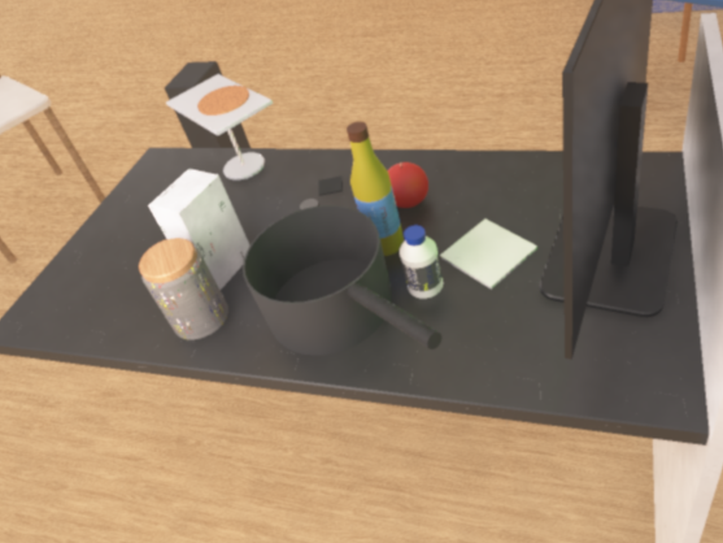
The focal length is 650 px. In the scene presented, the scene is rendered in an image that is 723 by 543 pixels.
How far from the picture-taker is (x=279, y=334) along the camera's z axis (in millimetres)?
950

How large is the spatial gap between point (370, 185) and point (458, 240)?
0.182 metres

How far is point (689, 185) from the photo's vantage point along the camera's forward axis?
3.228 feet

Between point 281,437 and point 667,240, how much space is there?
108.7 centimetres

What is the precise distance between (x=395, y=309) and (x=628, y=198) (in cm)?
34.6

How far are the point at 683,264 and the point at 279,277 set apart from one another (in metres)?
0.609

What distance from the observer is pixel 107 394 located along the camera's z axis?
190.5 cm

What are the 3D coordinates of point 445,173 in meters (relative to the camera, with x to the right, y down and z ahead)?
(0.155, -0.180, 1.182)

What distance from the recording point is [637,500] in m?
1.371

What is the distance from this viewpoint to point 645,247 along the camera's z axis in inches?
37.08

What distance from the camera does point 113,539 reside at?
5.210ft

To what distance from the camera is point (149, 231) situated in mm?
1246

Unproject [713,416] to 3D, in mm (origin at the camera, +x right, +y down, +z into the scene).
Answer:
(396, 163, 723)

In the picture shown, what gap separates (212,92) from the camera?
1.245m

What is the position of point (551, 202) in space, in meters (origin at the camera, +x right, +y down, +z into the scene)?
(0.317, -0.116, 1.069)

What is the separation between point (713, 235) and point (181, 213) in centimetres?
72.4

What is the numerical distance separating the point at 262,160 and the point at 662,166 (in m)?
0.758

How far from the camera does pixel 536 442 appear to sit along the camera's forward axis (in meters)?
1.512
